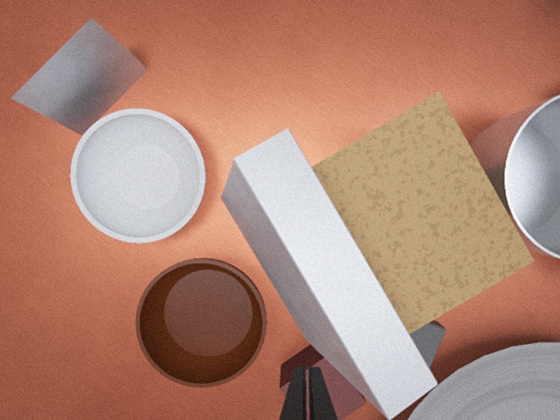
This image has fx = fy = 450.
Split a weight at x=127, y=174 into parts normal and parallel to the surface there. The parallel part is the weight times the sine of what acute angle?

0 deg

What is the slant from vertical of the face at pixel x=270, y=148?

78 deg

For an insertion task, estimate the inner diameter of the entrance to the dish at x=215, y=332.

7.4 centimetres

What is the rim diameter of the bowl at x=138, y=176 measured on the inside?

7.5 centimetres

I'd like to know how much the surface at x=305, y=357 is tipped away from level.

90 deg

